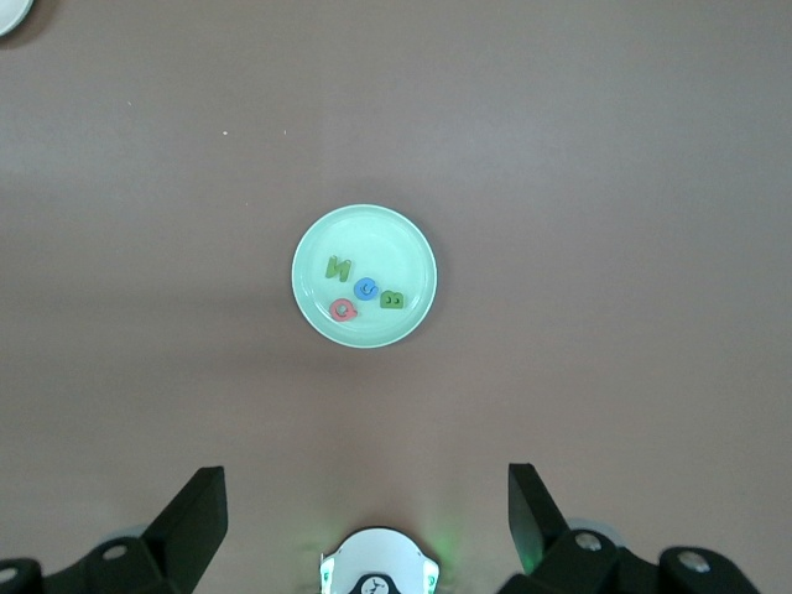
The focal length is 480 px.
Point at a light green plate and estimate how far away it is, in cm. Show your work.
Position in the image: (364, 269)
Opposite edges: (292, 275), (436, 275)
Apparent size = 436 - 292 = 144 px
True size ≈ 19.7 cm
Distance = focal length * true size / apparent size = 480 * 19.7 / 144 = 65.7 cm
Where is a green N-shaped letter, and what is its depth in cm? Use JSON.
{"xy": [334, 269], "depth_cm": 67.6}
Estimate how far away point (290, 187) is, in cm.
66.1
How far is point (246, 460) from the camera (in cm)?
73.9
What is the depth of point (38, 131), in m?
0.653
